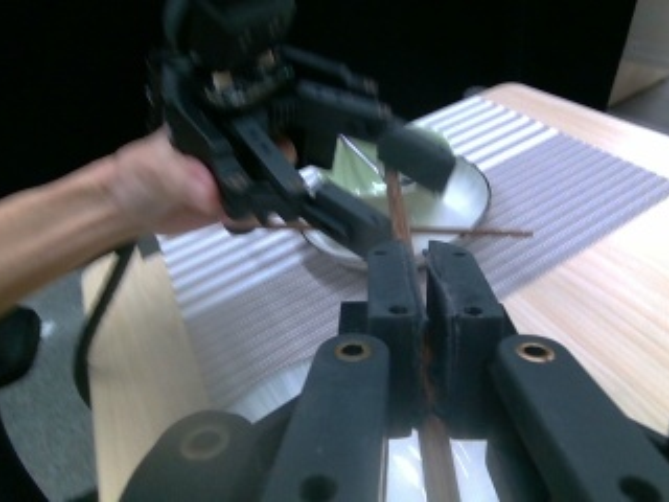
Query: Tell me the distance from the camera to the grey striped woven mat at (561, 199).
Result: Roughly 0.417 m
Query: Give me the range from the camera to the spot at (594, 233).
Result: Roughly 0.375 m
Query: Estimate the distance from the camera to the spot at (655, 229).
Result: Roughly 0.361 m
Query: Find the distance between the spot at (517, 42) and the camera.
Result: Roughly 1.525 m
Query: Camera-to-spot at (348, 239) range?
Result: Roughly 0.193 m
Query: I need the actual distance from the spot at (594, 233) to the grey striped woven mat at (561, 199), not the on-screen one.
Result: Roughly 0.055 m
Query: Seen from the camera, which is farther off, the spot at (63, 95) or the spot at (99, 388)?
Result: The spot at (63, 95)
Query: Does the spot at (389, 84) sit beyond the 2.5 m mark from the camera? Yes or no?
Result: No
